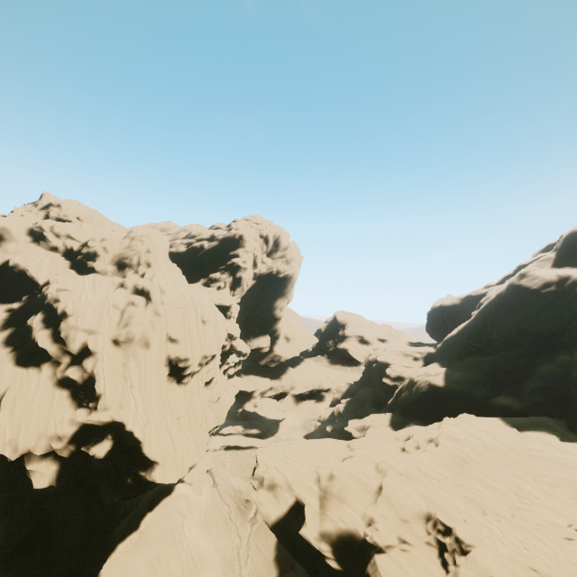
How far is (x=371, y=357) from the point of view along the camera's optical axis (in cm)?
6862

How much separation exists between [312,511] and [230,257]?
4419cm

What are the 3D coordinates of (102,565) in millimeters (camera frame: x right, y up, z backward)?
(-19158, -28528, -29688)

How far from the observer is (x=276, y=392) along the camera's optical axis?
243 feet

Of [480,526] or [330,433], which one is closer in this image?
[480,526]

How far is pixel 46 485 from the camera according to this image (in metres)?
24.9

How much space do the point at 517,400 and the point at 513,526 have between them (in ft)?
69.6

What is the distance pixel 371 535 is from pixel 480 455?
1336cm

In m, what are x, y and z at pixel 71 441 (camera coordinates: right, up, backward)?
(-20.17, -14.22, -26.84)

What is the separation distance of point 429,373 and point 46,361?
167ft

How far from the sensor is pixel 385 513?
21.4 metres

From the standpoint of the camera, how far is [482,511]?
2117 cm

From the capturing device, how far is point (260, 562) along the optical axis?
38.2 meters

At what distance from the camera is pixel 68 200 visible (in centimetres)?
6234

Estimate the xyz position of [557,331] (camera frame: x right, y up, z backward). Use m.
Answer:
(35.71, -5.68, -38.28)

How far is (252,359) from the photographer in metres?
79.4

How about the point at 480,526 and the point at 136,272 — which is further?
the point at 136,272

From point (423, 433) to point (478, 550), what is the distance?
13.7 meters

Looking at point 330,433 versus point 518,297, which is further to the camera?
point 330,433

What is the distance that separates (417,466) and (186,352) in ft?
94.3

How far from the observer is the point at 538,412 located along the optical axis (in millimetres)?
34406

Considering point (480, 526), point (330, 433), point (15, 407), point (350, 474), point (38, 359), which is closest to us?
point (480, 526)

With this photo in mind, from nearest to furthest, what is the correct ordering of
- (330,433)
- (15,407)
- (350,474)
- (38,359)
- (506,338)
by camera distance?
1. (350,474)
2. (15,407)
3. (38,359)
4. (506,338)
5. (330,433)
